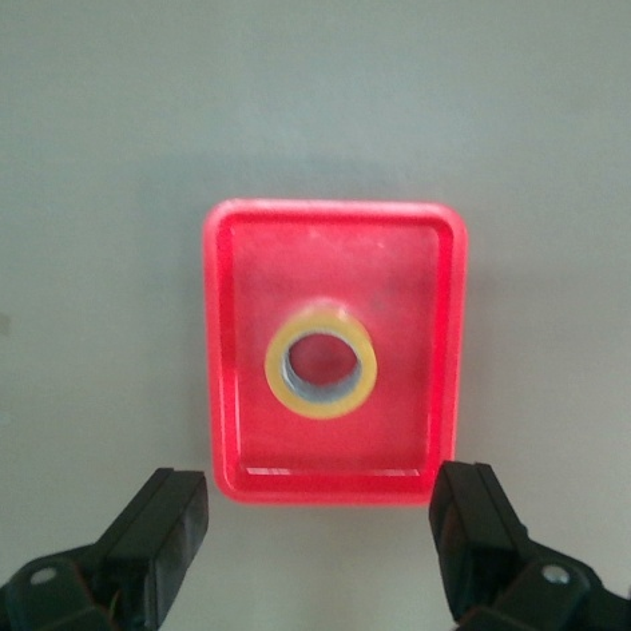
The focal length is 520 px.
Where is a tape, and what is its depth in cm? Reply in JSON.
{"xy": [309, 400], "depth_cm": 55.0}
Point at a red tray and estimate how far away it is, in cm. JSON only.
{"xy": [336, 296], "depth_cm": 56.1}
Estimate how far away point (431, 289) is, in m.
0.559
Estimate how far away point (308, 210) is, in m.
0.522
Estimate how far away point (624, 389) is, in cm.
58.7
